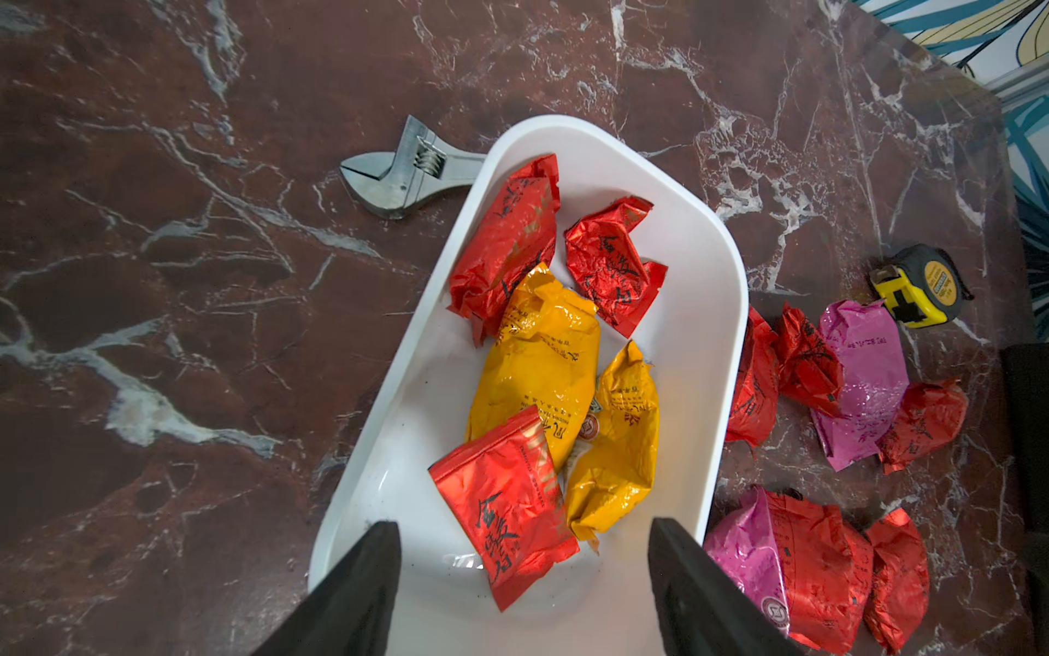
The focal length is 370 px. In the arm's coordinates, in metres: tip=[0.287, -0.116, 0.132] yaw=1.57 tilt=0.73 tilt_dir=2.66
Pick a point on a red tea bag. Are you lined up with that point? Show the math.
Red tea bag: pixel (497, 479)
Going straight down, the gripper lands at: (460, 477)
Error right in the picture ≈ 0.019 m
Error up in the picture ≈ -0.004 m
Picture right, in the arm's axes = (cos(yaw), sin(yaw)) = (cos(1.57), sin(1.57)) = (0.001, 1.000)
Picture up, in the arm's axes = (-sin(yaw), cos(yaw)) = (-1.000, 0.001)
Move = error right * picture right + error up * picture up = 0.019 * (0.001, 1.000) + (-0.004) * (-1.000, 0.001) = (0.004, 0.019) m
Target = tip + move = (0.287, -0.116) + (0.004, 0.019) = (0.291, -0.097) m
Distance to move = sqrt(0.004^2 + 0.019^2) = 0.019 m
Lined up (within 0.02 m)? 0.019 < 0.02, so yes
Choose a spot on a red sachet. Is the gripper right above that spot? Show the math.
Red sachet: pixel (515, 238)
Going straight down, the gripper lands at: (460, 477)
Error right in the picture ≈ 0.021 m
Error up in the picture ≈ 0.102 m
Picture right, in the arm's axes = (cos(yaw), sin(yaw)) = (cos(1.57), sin(1.57)) = (0.001, 1.000)
Picture up, in the arm's axes = (-sin(yaw), cos(yaw)) = (-1.000, 0.001)
Move = error right * picture right + error up * picture up = 0.021 * (0.001, 1.000) + 0.102 * (-1.000, 0.001) = (-0.102, 0.021) m
Target = tip + move = (0.287, -0.116) + (-0.102, 0.021) = (0.185, -0.095) m
Distance to move = sqrt((-0.102)^2 + 0.021^2) = 0.104 m
Lined up (within 0.02 m)? 0.104 >= 0.02, so no
